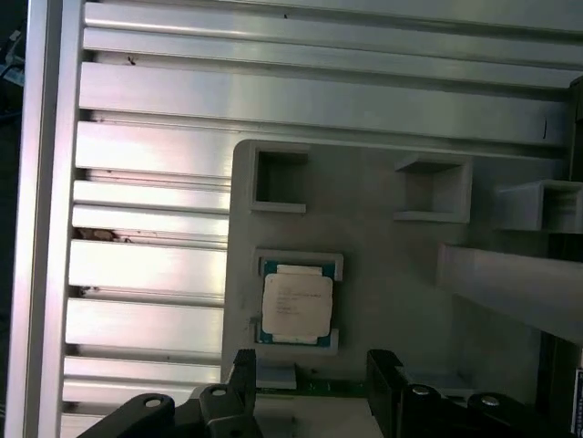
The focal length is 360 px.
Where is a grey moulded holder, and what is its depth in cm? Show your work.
Position in the image: (438, 178)
Edge pixels: (431, 220), (434, 153)
Apparent size = √((434 − 431)² + (220 − 153)²) = 67 px
Physical size ≈ 3.9 cm
Distance = focal length × physical size / apparent size = 360 × 3.9 / 67 = 21.0 cm
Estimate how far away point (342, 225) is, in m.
0.24
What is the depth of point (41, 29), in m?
0.24
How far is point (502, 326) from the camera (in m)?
0.24
